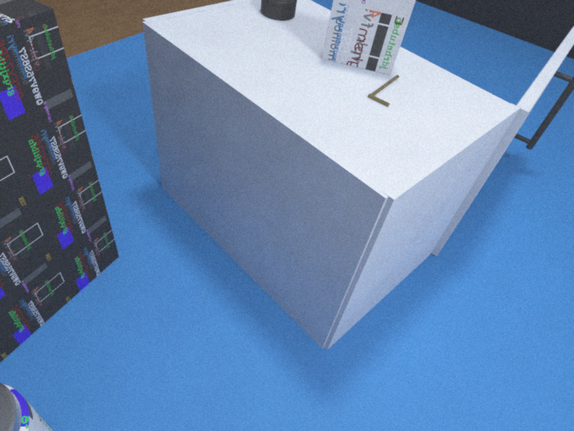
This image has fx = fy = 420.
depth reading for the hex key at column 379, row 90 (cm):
40.5
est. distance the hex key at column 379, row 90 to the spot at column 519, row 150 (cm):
55.1
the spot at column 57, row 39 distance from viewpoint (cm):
32.4
